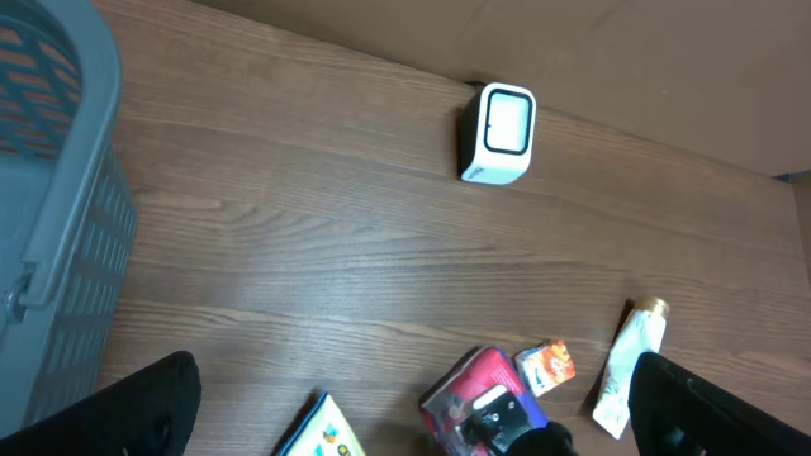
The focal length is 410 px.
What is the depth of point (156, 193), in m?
0.46
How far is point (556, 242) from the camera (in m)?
0.65
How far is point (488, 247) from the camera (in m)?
0.60
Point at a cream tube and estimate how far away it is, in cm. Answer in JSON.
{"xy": [640, 336], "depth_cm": 61.8}
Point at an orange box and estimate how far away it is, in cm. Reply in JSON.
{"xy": [545, 365], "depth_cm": 56.0}
